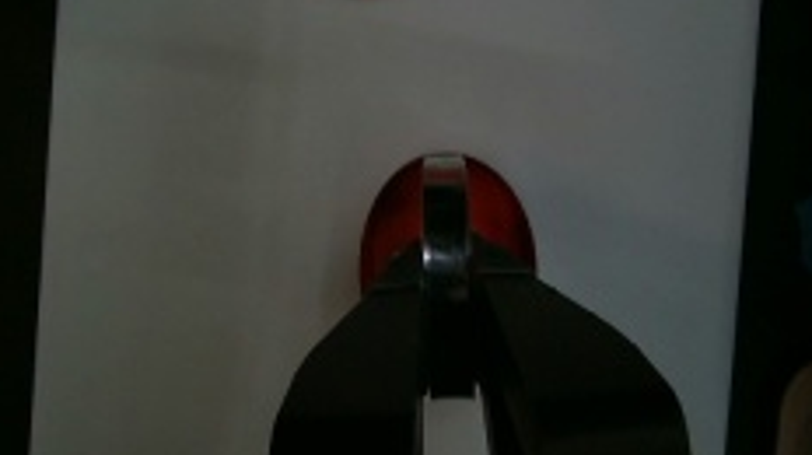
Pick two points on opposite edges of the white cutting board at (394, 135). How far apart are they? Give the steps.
True size: about 23.8 cm
Edge pixels: (52, 114), (744, 158)
Apparent size = sqrt((744 - 52)^2 + (158 - 114)^2) = 693 px
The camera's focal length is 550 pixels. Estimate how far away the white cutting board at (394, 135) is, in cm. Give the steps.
Distance from the camera = focal length * true size / apparent size = 550 * 23.8 / 693 = 18.9 cm
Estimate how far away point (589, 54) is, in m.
0.186
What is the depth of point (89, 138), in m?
0.186
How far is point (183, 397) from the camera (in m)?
0.190
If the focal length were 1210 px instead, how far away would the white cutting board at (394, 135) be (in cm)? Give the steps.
Distance from the camera = focal length * true size / apparent size = 1210 * 23.8 / 693 = 41.6 cm
